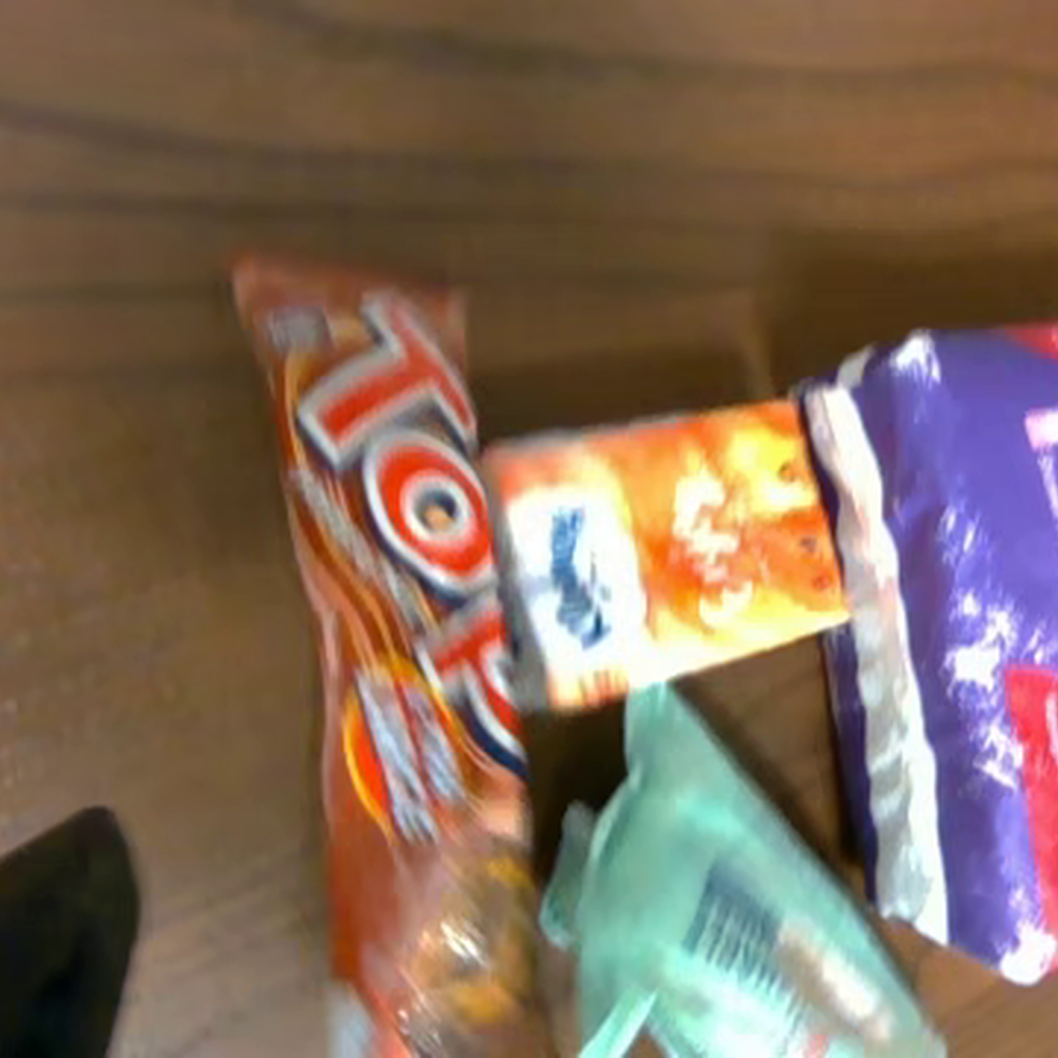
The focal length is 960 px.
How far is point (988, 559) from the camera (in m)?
0.188
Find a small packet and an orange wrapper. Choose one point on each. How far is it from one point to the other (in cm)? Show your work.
Small packet: pixel (736, 965), depth ≈ 17.7 cm
Orange wrapper: pixel (662, 530), depth ≈ 19.0 cm
Difference across the image ≈ 8.2 cm
Depth difference = 19.0 - 17.7 = 1.3 cm
Total distance = √(difference across the image² + depth difference²) = √(8.2² + 1.3²) = 8.3 cm
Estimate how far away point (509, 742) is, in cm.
17.1
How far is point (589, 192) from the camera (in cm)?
22.4
